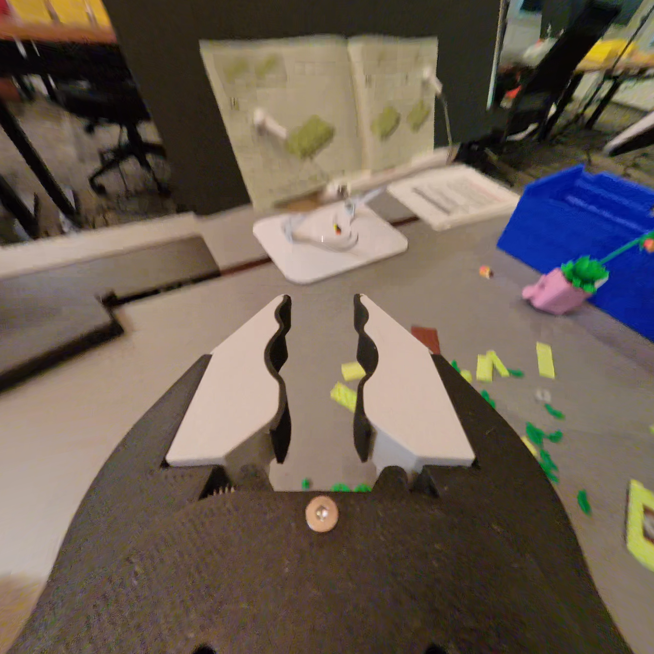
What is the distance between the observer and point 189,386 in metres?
0.082

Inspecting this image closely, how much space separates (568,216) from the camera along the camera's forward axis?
0.382 metres

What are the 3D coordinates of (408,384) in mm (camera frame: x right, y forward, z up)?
(25, 83, -17)

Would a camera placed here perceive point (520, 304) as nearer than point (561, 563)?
No

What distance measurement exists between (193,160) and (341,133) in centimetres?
14.1

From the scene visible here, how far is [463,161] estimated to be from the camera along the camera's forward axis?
2405 millimetres

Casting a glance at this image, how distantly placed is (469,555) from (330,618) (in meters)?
0.024

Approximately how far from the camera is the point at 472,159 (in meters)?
2.447

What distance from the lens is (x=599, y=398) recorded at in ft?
1.016

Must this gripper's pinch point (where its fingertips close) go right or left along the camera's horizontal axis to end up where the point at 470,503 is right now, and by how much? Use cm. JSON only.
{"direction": "right", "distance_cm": 2.9}

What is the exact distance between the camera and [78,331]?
27.6cm

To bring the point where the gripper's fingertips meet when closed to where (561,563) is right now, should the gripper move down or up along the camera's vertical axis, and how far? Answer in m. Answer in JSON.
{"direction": "down", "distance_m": 0.055}

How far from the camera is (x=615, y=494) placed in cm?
24.8

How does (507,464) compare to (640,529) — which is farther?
(640,529)

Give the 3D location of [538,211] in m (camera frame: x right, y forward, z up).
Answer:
(0.314, 0.408, 0.172)

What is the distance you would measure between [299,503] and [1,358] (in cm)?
35.4

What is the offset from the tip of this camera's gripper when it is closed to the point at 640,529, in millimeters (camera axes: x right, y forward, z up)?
(260, 75, -183)

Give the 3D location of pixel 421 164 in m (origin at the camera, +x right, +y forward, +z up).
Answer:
(0.112, 0.325, 0.192)

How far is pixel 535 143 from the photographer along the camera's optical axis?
10.120ft

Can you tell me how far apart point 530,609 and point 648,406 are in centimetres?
43.1

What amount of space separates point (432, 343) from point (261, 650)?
329 millimetres

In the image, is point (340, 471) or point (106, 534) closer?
point (106, 534)

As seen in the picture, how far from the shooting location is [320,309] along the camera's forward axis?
14.07 inches

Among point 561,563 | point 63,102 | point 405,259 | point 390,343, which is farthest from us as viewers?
point 63,102

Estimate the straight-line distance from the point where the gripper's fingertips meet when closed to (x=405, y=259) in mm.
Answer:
329

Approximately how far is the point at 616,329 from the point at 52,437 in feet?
2.172

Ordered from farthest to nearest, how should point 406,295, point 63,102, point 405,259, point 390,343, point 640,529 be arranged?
1. point 63,102
2. point 405,259
3. point 406,295
4. point 640,529
5. point 390,343
